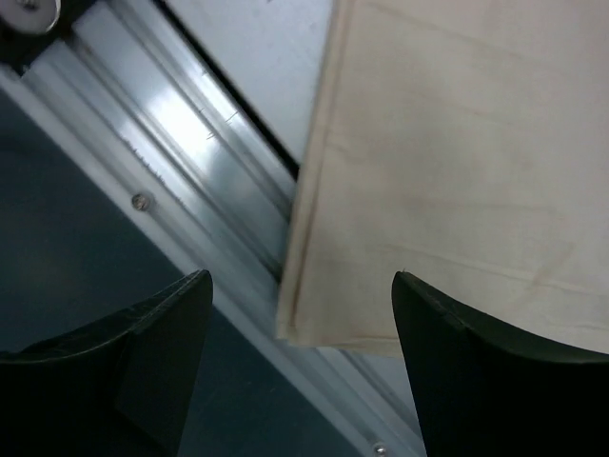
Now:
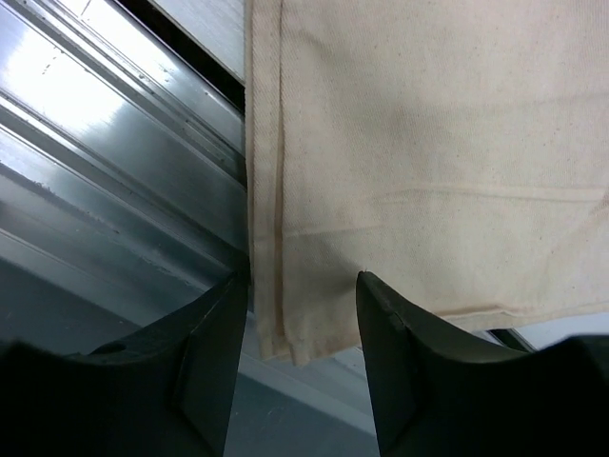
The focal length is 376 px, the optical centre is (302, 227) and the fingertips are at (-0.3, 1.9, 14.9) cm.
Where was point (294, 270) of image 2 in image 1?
[309, 281]
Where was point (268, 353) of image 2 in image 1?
[281, 335]
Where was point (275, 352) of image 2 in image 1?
[285, 335]
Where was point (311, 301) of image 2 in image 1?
[314, 304]
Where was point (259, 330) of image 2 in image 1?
[277, 318]
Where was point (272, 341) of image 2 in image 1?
[285, 327]
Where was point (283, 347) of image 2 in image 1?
[291, 333]
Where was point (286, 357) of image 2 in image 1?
[292, 341]
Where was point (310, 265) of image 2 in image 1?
[319, 279]
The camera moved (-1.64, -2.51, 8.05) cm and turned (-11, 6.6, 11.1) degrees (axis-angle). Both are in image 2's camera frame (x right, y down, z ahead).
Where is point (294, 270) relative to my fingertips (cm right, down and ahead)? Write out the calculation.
In image 1: (309, 281)
Lens distortion: small
Without the rotation = (309, 281) rotated by (11, -6.6, -11.1) degrees = (269, 211)
Shift in y = 211 − 270 = -59 px
Pixels from centre = 211 − 227 = -16 px
Depth = (focal length × move down − pixels from centre × move ahead) / shift = (376 × (-2.51) − (-16) × 8.05) / (-59) = (-943.76 − (-128.8)) / (-59) = -814.96 / (-59) = 13.8 cm
Right of the camera = (x − centre x) × depth / focal length = (294 − 302) × 13.8 / 376 = -0.3 cm
Down from the camera = (y − centre y) × depth / focal length = (270 − 227) × 13.8 / 376 = 1.6 cm
Offset = (right, down, depth) − fingertips = (-0.3, 1.6, 13.8) − (-0.3, 1.9, 14.9) = (0.0, -0.3, -1.1) cm
Between the fingers? maybe
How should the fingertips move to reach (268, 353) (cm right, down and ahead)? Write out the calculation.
In image 1: (281, 335)
Lens distortion: small
Without the rotation = (281, 335) rotated by (11, -6.6, -11.1) degrees = (253, 267)
Shift in y = 267 − 353 = -86 px
Pixels from centre = 267 − 227 = 40 px
Depth = (focal length × move down − pixels from centre × move ahead) / shift = (376 × (-2.51) − 40 × 8.05) / (-86) = (-943.76 − 322) / (-86) = -1265.76 / (-86) = 14.7 cm
Right of the camera = (x − centre x) × depth / focal length = (268 − 302) × 14.7 / 376 = -1.3 cm
Down from the camera = (y − centre y) × depth / focal length = (353 − 227) × 14.7 / 376 = 4.9 cm
Offset = (right, down, depth) − fingertips = (-1.3, 4.9, 14.7) − (-0.3, 1.9, 14.9) = (-1.0, 3.0, -0.2) cm
Between the fingers? no
